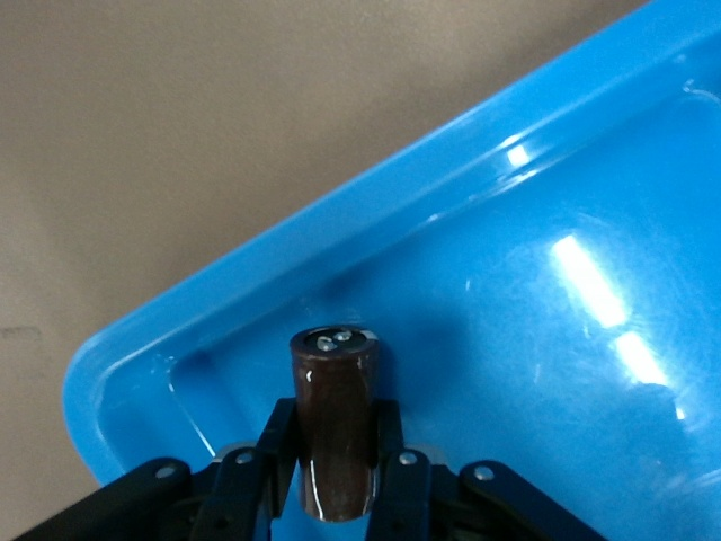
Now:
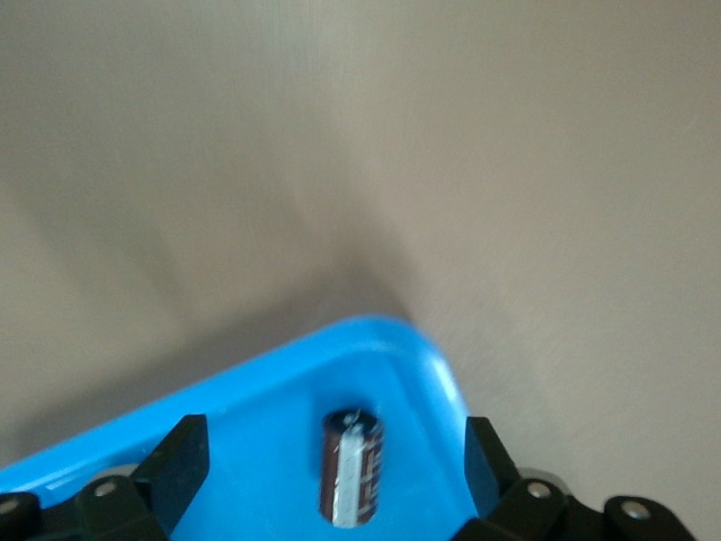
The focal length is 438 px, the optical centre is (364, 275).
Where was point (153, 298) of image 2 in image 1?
[326, 49]
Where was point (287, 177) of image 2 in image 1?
out of view
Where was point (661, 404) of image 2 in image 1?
out of view
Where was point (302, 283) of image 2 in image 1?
out of view
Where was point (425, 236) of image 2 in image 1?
out of view
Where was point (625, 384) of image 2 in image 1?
out of view
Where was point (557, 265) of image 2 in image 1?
out of view
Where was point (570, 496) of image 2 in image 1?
on the gripper
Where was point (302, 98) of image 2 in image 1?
out of view
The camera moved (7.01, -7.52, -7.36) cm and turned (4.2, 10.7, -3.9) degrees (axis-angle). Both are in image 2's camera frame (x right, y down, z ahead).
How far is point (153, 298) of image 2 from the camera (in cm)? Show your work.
Same point in image 1: (326, 49)
Lens distortion: small
With the camera's turn undone = (326, 49) rotated by (-4.2, -10.7, 3.9) degrees = (259, 77)
Shift in y = 77 - 298 = -221 px
Pixels from centre = 77 - 275 = -198 px
Depth = (focal length * move down - pixels from centre * move ahead) / shift = (438 * (-7.52) - (-198) * (-7.36)) / (-221) = (-3293.76 - 1457.28) / (-221) = -4751.04 / (-221) = 21.5 cm
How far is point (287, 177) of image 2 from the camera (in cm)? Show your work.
Same point in image 1: out of view, so can't triangulate
Estimated depth ≈ 20.6 cm
